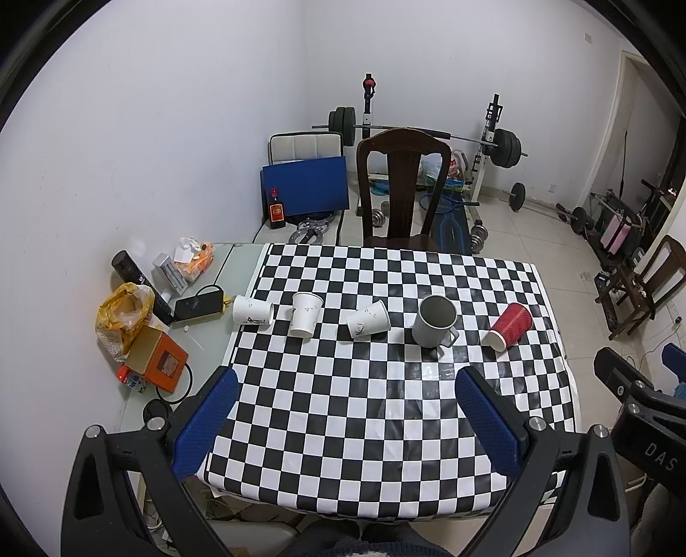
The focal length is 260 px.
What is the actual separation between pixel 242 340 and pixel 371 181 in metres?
2.072

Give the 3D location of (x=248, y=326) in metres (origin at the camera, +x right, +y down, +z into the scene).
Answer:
(-0.231, 0.087, 0.597)

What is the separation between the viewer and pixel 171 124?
1.660ft

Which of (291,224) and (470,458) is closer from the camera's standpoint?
(470,458)

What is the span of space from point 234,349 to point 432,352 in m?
0.446

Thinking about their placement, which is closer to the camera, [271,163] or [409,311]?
[409,311]

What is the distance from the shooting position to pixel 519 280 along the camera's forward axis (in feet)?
2.168

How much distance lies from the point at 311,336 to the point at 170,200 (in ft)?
1.834

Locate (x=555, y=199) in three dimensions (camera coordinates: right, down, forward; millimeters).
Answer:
(2264, -980, 2038)

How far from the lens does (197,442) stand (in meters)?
0.072

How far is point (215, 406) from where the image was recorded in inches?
3.52

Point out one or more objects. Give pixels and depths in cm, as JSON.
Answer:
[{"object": "phone", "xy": [198, 306], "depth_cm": 61.2}, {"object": "checkered tablecloth", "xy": [343, 407], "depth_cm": 47.9}, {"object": "dark wooden chair", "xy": [401, 188], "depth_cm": 106.2}, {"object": "yellow bag", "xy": [122, 315], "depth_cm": 40.4}, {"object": "orange box", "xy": [158, 362], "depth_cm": 43.6}]

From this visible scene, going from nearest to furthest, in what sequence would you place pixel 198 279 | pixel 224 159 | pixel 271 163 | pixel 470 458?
1. pixel 470 458
2. pixel 198 279
3. pixel 224 159
4. pixel 271 163

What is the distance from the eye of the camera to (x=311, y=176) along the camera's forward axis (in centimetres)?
121.6

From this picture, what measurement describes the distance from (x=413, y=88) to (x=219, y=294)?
2.019m

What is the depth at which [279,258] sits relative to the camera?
2.401ft

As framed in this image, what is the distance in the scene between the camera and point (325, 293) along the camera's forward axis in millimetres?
653

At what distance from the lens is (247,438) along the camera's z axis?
435 mm
